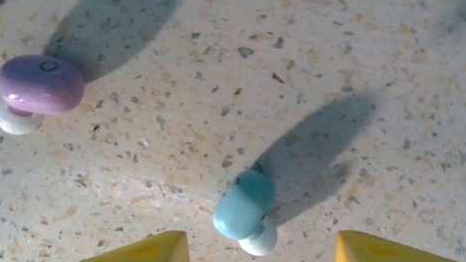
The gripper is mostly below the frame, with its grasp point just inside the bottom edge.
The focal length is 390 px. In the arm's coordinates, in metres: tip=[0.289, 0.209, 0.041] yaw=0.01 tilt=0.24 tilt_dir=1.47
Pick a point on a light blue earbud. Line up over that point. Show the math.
Light blue earbud: at (241, 209)
Spot straight below the gripper: (259, 214)
Offset right in the image ≈ -0.005 m
Offset up in the image ≈ 0.001 m
Image right, in the arm's axes = (cos(yaw), sin(yaw)) = (cos(0.01), sin(0.01)) = (1.000, 0.010)
Image up, in the arm's axes = (-sin(yaw), cos(yaw)) = (-0.010, 1.000)
Move = offset right · image right + offset up · image up = -0.005 · (1.000, 0.010) + 0.001 · (-0.010, 1.000) = (-0.005, 0.001) m
Target = tip + move = (0.289, 0.209) + (-0.005, 0.001) = (0.284, 0.210) m
Length of the move = √((-0.005)² + 0.001²) = 0.005 m
Lined up before the move (within 0.02 m)? 0.005 < 0.02, so yes
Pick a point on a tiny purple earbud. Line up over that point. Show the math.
Tiny purple earbud: at (38, 87)
Spot straight below the gripper: (259, 214)
Offset right in the image ≈ -0.056 m
Offset up in the image ≈ 0.038 m
Image right, in the arm's axes = (cos(yaw), sin(yaw)) = (cos(0.01), sin(0.01)) = (1.000, 0.010)
Image up, in the arm's axes = (-sin(yaw), cos(yaw)) = (-0.010, 1.000)
Move = offset right · image right + offset up · image up = -0.056 · (1.000, 0.010) + 0.038 · (-0.010, 1.000) = (-0.056, 0.037) m
Target = tip + move = (0.289, 0.209) + (-0.056, 0.037) = (0.233, 0.246) m
Length of the move = √((-0.056)² + 0.037²) = 0.067 m
Lined up before the move (within 0.02 m)? 0.067 ≥ 0.02, so no
